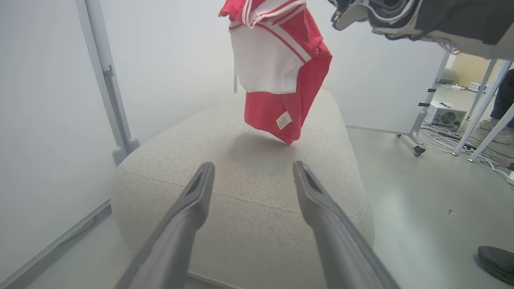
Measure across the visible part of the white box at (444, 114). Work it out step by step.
Real size ~ 17.9 cm
Endpoints: (441, 125), (448, 106)
Apparent size = sqrt((448 - 441)**2 + (125 - 106)**2) = 20 px
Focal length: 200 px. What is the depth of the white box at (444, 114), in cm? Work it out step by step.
Distance = focal length * real size / apparent size = 200 * 17.9 / 20 = 179.0 cm
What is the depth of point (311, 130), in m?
0.543
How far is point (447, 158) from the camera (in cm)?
127.0
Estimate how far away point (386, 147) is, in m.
1.361
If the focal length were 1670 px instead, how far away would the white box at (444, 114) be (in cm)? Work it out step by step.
Distance = focal length * real size / apparent size = 1670 * 17.9 / 20 = 1494.6 cm
